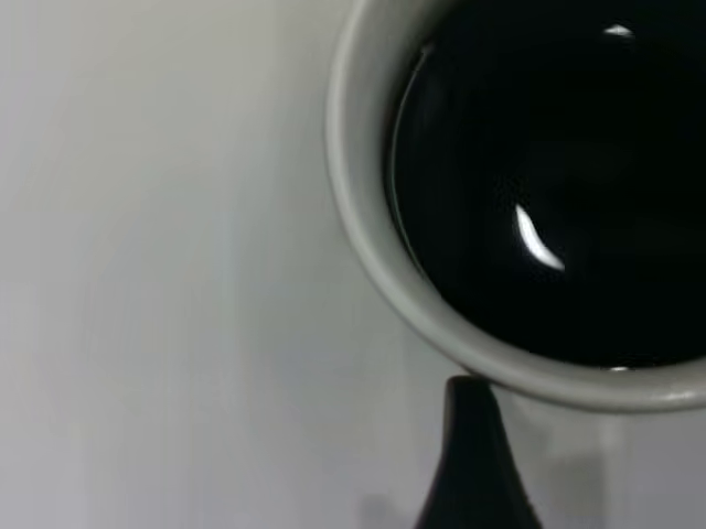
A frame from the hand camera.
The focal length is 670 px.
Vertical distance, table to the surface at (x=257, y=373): 0.0 centimetres
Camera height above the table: 19.7 centimetres
